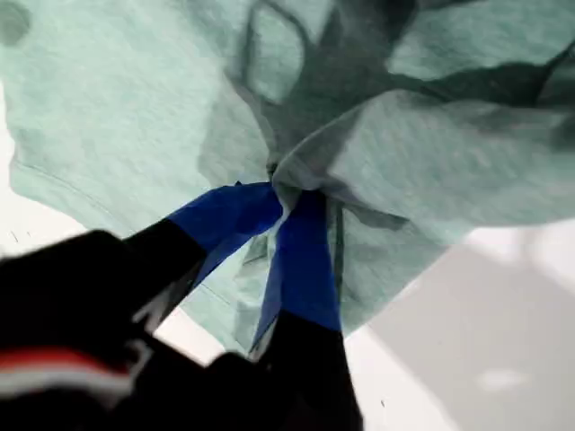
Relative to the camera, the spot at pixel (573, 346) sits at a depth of 13.0 centimetres.
